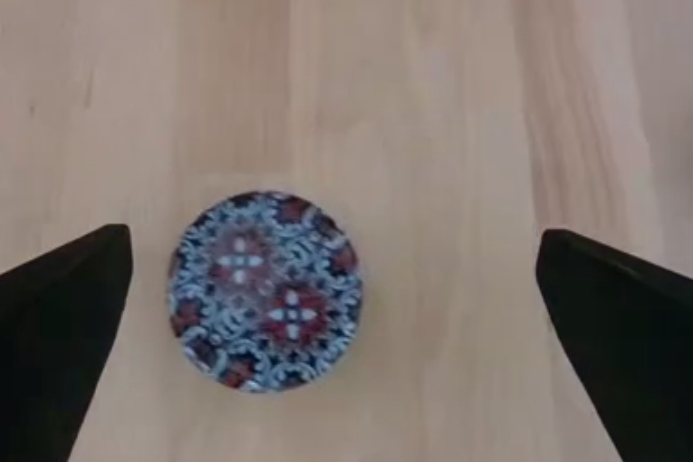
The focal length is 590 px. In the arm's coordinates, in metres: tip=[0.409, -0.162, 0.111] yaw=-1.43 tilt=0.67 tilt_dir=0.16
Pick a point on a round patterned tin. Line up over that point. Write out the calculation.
Round patterned tin: at (264, 293)
Going straight down, the gripper lands at: (315, 288)
Gap right in the picture ≈ -0.015 m
Gap up in the picture ≈ -0.001 m
Picture right, in the arm's axes = (cos(yaw), sin(yaw)) = (cos(-1.43), sin(-1.43)) = (0.140, -0.990)
Picture up, in the arm's axes = (-sin(yaw), cos(yaw)) = (0.990, 0.140)
Move = gap right × picture right + gap up × picture up = -0.015 × (0.140, -0.990) + (-0.001) × (0.990, 0.140) = (-0.003, 0.015) m
Goal = tip + move = (0.409, -0.162) + (-0.003, 0.015) = (0.406, -0.147) m
Length of the move = √((-0.003)² + 0.015²) = 0.015 m
Lined up to begin with (within 0.02 m)? 0.015 < 0.02, so yes
